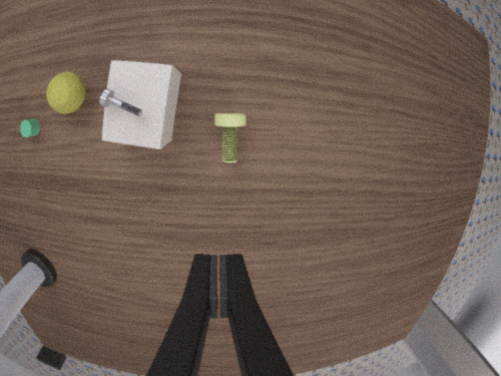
I need to know whether the bolt @ (x=229, y=133) is less than 5 inches from the hand's fingertips. Return a boolean.

false

I need to know whether the ball is less than 8 inches from the hand's fingertips. Return a boolean.

false

I need to know whether the cylinder is less than 20 inches from the hand's fingertips. Return a boolean.

true

I need to know whether the bolt @ (x=109, y=99) is less than 20 inches from the hand's fingertips. Return a boolean.

true

I need to know whether the box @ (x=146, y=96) is less than 13 inches from the hand's fingertips. Return a boolean.

true

I need to know whether point (x=145, y=89) is less than 6 inches from the hand's fingertips. Return a boolean.

false

Tell me whether point (x=186, y=37) sits left of the fingers. Return a boolean.

true

In image space from the wrist cam, does the gripper go up or down toward point (x=186, y=37)?

up

